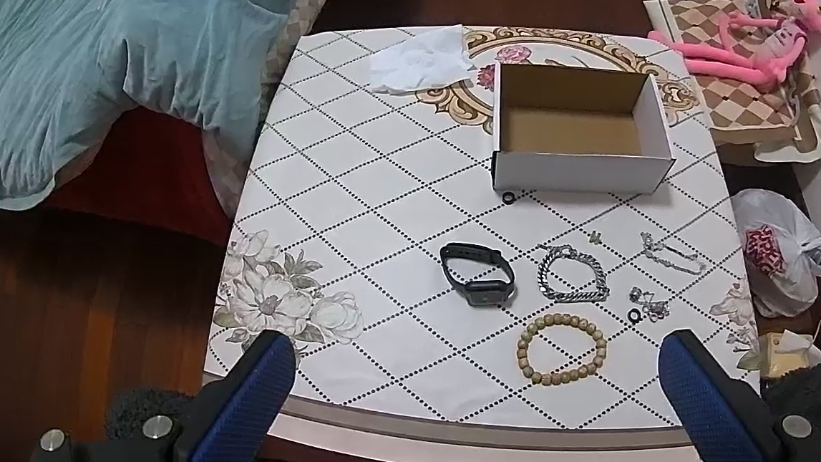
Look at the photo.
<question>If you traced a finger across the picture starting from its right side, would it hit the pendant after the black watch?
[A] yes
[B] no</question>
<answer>B</answer>
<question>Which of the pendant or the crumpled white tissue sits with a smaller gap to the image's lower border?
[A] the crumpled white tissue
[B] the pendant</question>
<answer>B</answer>
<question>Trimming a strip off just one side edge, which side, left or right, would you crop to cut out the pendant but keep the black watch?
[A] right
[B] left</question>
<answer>A</answer>
